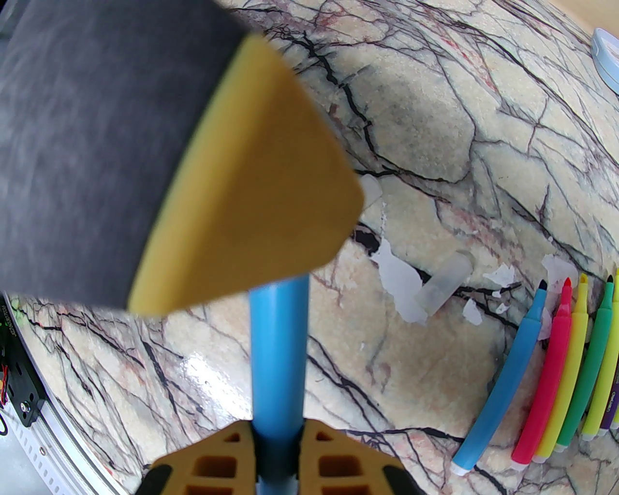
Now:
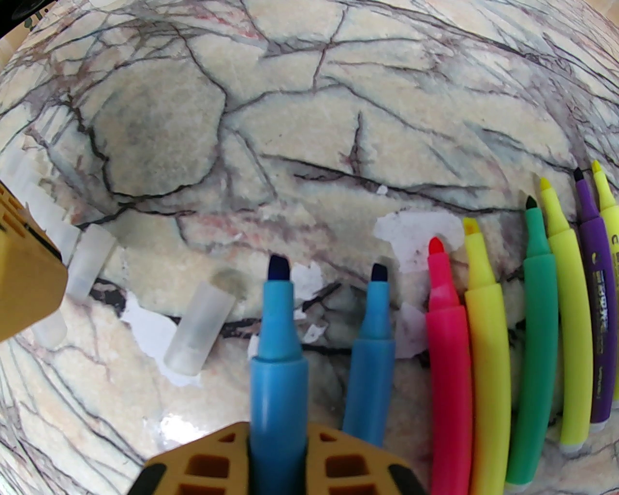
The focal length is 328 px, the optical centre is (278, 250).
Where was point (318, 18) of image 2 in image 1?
[531, 97]
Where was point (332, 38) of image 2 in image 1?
[539, 120]
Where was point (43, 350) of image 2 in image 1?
hidden
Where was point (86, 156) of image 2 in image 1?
[342, 108]
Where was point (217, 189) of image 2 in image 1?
[466, 194]
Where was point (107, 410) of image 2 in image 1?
[322, 330]
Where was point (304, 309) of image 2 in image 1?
[501, 292]
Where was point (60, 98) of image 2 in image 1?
[295, 36]
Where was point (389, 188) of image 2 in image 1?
[553, 239]
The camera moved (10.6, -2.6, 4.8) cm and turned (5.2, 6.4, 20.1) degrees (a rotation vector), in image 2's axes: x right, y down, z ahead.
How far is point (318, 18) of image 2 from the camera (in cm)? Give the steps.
Match in image 1: (531, 97)
Lens distortion: too large to triangulate
Estimated depth ~ 15.2 cm
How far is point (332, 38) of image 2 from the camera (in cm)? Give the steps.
Match in image 1: (539, 120)
Lens distortion: too large to triangulate
Estimated depth ~ 14.6 cm
